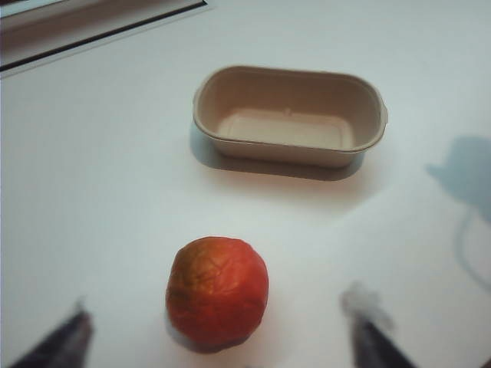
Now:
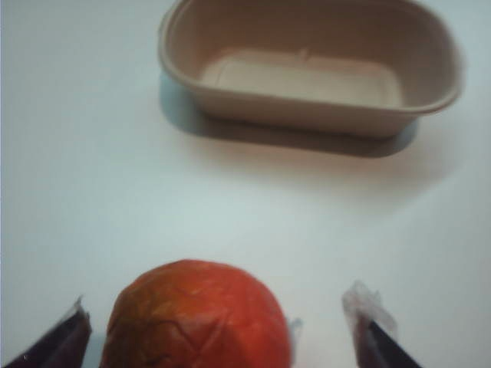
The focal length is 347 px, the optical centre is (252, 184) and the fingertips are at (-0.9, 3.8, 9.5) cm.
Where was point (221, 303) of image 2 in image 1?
[232, 251]
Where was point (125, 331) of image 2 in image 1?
[184, 264]
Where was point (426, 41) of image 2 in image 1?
[365, 102]
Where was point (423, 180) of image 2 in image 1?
[362, 196]
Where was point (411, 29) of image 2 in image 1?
[356, 94]
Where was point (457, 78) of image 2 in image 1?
[381, 125]
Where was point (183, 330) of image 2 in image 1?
[213, 261]
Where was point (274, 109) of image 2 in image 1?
[265, 150]
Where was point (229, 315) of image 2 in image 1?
[236, 256]
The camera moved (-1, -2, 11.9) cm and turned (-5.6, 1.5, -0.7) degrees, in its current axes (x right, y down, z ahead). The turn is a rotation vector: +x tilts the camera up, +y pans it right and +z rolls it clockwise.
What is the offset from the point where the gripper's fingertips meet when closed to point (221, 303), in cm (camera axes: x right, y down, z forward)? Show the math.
In image 1: (232, 251)
Lens distortion: small
Corrected for the turn = (232, 251) rotated by (5.6, -1.5, 0.7) degrees = (223, 216)
Parallax in y = 216 - 303 = -87 px
Pixels from centre = 216 - 184 = 32 px
Depth = (focal length × move down - pixels from centre × move ahead) / parallax = (347 × (-2) - 32 × 11.9) / (-87) = (-694 - 380.8) / (-87) = -1074.8 / (-87) = 12.4 cm
Right of the camera = (x - centre x) × depth / focal length = (221 - 252) × 12.4 / 347 = -1.1 cm
Down from the camera = (y - centre y) × depth / focal length = (303 - 184) × 12.4 / 347 = 4.3 cm
Offset = (right, down, depth) - fingertips = (-1.1, 4.3, 12.4) - (-0.9, 3.8, 9.5) = (-0.2, 0.5, 2.9) cm
Between the fingers? no
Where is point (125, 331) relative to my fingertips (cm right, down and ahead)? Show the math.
In image 1: (184, 264)
Lens distortion: small
Corrected for the turn = (184, 264) rotated by (5.6, -1.5, 0.7) degrees = (175, 228)
Parallax in y = 228 - 331 = -103 px
Pixels from centre = 228 - 184 = 44 px
Depth = (focal length × move down - pixels from centre × move ahead) / parallax = (347 × (-2) - 44 × 11.9) / (-103) = (-694 - 523.6) / (-103) = -1217.6 / (-103) = 11.8 cm
Right of the camera = (x - centre x) × depth / focal length = (125 - 252) × 11.8 / 347 = -4.3 cm
Down from the camera = (y - centre y) × depth / focal length = (331 - 184) × 11.8 / 347 = 5.0 cm
Offset = (right, down, depth) - fingertips = (-4.3, 5.0, 11.8) - (-0.9, 3.8, 9.5) = (-3.4, 1.2, 2.3) cm
Between the fingers? no
